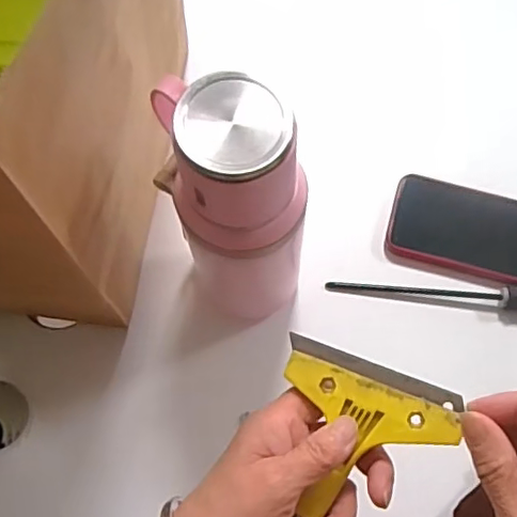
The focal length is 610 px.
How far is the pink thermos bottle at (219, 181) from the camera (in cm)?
40.7
